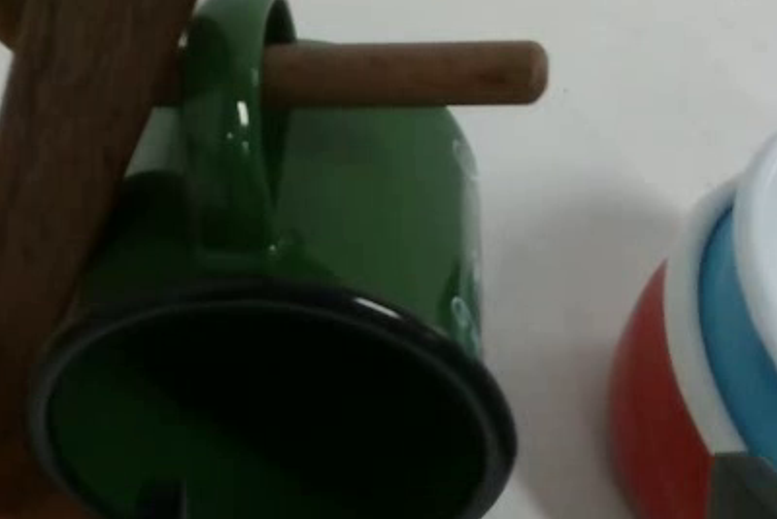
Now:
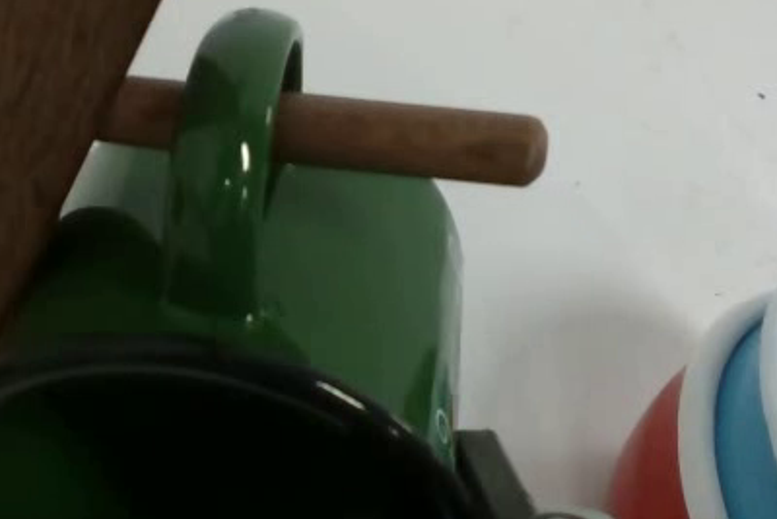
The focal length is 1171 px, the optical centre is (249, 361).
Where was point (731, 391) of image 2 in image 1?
[712, 268]
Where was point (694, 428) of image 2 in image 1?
[680, 306]
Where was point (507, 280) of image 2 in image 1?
[508, 192]
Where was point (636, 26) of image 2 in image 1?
out of view
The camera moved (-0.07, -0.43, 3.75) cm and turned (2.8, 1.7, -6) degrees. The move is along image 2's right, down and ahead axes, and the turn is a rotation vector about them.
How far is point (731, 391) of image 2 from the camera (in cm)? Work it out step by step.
In image 1: (712, 268)
Lens distortion: small
With the camera's turn undone = (712, 268) rotated by (-2.8, -1.7, 6) degrees = (676, 372)
Disparity in x = 676 - 731 = -55 px
Pixels from centre = 676 - 249 = 427 px
Depth = (focal length × move right - pixels from centre × move ahead) / disparity = (1171 × (-0.07) - 427 × 3.75) / (-55) = (-81.97 - 1601.25) / (-55) = -1683.22 / (-55) = 30.6 cm
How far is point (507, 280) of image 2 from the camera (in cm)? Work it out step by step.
In image 1: (508, 192)
Lens distortion: small
With the camera's turn undone = (508, 192) rotated by (-2.8, -1.7, 6) degrees = (484, 277)
Disparity in x = 484 - 507 = -23 px
Pixels from centre = 484 - 249 = 235 px
Depth = (focal length × move right - pixels from centre × move ahead) / disparity = (1171 × (-0.07) - 235 × 3.75) / (-23) = (-81.97 - 881.25) / (-23) = -963.22 / (-23) = 41.9 cm
